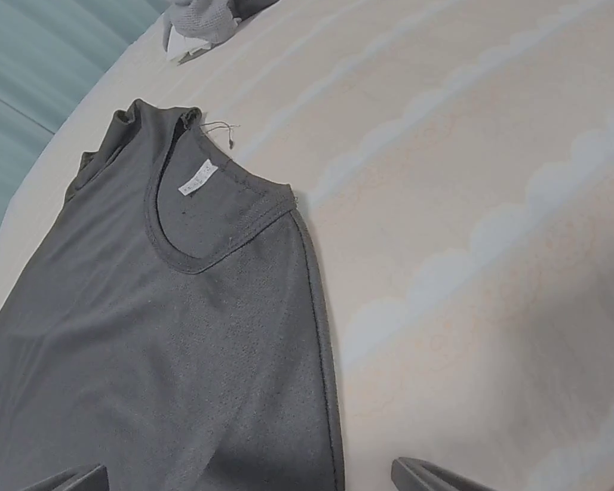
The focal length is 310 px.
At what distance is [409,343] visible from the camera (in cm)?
10.5

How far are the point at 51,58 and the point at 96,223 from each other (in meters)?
1.44

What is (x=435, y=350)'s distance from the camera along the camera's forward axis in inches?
3.94

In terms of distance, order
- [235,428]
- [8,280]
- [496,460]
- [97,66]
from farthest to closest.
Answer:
[97,66], [8,280], [235,428], [496,460]

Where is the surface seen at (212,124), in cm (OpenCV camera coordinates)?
(-7.5, -10.4, 25.2)

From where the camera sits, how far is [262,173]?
7.46 inches

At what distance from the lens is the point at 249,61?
28.3cm

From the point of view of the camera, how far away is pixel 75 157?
50.3 cm

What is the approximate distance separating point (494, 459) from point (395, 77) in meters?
0.19

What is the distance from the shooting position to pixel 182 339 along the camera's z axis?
0.485 feet

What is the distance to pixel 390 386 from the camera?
0.327ft

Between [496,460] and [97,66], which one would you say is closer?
[496,460]

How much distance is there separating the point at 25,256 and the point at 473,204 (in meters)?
0.64

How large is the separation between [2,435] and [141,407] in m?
0.28

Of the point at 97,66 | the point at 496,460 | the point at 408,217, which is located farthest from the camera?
the point at 97,66

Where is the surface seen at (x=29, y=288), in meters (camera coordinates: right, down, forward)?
(-0.368, 0.040, 0.308)

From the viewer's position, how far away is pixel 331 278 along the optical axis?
5.18 inches

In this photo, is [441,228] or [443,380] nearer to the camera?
[443,380]

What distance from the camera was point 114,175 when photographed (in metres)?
0.30

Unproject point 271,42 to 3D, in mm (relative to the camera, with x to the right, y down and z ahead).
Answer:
(-26, -201, 285)

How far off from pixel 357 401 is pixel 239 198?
13.2 centimetres

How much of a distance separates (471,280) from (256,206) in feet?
0.37

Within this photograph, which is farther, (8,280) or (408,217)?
(8,280)
